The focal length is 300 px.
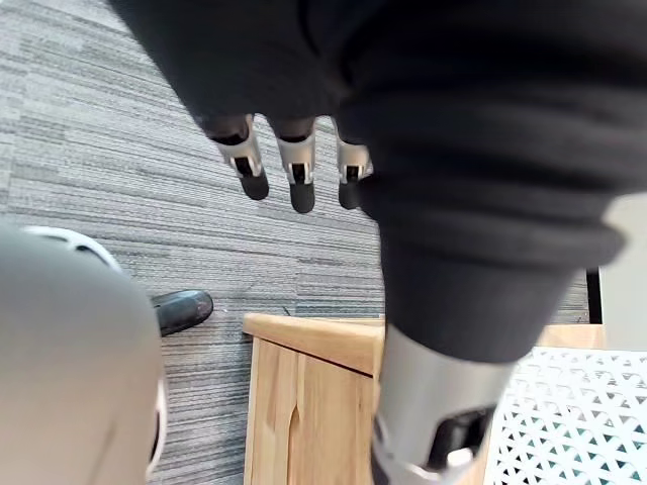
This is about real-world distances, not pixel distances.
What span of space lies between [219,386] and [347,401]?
0.365 m

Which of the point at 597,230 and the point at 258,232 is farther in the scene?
the point at 258,232

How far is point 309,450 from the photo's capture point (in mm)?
342

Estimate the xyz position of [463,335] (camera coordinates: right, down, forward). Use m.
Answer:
(0.026, 0.017, 0.060)

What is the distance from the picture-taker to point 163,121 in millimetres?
546

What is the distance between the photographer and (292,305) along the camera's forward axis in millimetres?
645

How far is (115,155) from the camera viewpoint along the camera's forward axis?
50.5cm

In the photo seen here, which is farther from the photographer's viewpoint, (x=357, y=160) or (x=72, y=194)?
(x=72, y=194)

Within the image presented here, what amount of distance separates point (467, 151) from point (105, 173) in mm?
602

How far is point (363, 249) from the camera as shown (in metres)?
0.756

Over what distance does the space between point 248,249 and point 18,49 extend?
45.9cm

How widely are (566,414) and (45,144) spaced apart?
71.3 centimetres

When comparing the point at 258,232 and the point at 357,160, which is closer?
the point at 357,160

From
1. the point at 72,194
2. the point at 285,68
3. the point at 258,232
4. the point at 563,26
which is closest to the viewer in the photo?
the point at 563,26

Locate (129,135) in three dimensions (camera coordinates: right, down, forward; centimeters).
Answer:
(-34.2, -19.7, 51.8)

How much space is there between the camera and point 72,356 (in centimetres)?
11.4

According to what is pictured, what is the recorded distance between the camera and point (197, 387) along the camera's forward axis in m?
0.539

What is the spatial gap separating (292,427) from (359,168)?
34.9 centimetres

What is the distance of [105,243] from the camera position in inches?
19.27

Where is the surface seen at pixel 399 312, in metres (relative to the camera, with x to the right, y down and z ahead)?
(0.015, 0.014, 0.068)

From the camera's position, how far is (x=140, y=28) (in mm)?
67

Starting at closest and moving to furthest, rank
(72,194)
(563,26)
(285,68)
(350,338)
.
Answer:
(563,26), (285,68), (350,338), (72,194)

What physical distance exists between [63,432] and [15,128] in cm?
55.4
